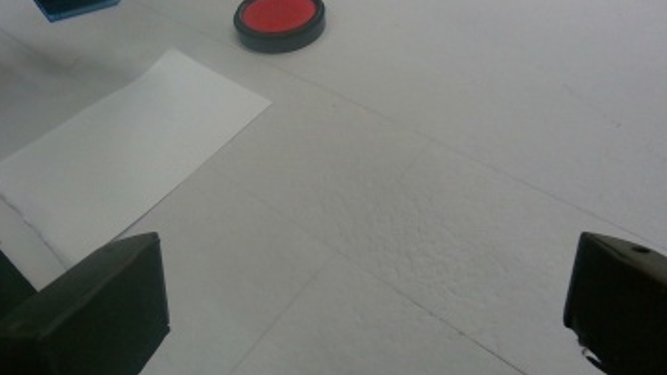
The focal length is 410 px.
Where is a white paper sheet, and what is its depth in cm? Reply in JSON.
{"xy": [85, 179], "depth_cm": 24.3}
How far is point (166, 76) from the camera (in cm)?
29.0
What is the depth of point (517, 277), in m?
0.19
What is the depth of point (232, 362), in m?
0.18
